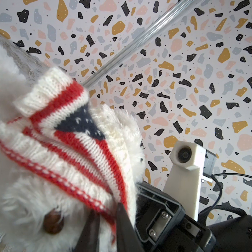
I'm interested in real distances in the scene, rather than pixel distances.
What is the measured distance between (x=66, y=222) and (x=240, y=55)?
2.830 ft

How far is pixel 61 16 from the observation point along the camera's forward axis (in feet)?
1.649

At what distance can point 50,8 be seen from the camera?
466 mm

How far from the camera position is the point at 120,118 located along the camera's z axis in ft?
0.399

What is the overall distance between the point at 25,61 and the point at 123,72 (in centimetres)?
47.3

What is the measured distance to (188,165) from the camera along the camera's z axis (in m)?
0.182

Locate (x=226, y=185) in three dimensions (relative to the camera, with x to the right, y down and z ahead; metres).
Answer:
(0.392, 0.223, 0.610)

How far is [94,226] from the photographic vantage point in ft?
0.227

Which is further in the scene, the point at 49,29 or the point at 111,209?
the point at 49,29

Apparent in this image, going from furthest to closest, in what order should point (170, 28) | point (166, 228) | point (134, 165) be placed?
point (170, 28) > point (166, 228) > point (134, 165)

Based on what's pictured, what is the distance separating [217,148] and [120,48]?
629mm

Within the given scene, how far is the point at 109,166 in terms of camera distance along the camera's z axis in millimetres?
88

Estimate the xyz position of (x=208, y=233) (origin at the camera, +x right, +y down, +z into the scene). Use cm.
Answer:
(7.8, 9.6, 14.2)

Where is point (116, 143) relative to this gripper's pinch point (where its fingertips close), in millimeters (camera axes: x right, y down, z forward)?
(6, -43, 10)

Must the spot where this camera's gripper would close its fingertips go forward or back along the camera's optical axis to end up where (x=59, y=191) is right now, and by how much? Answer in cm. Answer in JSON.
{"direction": "back", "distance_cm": 2.0}

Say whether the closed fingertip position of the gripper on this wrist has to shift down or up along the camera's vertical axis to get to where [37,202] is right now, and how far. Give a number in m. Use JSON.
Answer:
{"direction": "up", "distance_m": 0.019}

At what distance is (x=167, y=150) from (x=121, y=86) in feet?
1.273

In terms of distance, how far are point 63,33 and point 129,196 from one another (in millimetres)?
647

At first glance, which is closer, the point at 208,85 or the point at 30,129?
the point at 30,129

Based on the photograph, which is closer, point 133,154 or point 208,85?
point 133,154

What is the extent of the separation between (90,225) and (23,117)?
0.066 m

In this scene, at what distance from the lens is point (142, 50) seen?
2.564 ft

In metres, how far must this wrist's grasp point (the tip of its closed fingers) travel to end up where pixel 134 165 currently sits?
0.040

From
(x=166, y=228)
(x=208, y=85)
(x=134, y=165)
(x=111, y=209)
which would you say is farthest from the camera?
(x=208, y=85)

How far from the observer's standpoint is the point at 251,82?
0.663m

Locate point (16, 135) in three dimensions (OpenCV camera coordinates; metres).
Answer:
(-0.057, 0.005, 0.067)

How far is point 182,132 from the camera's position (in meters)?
0.681
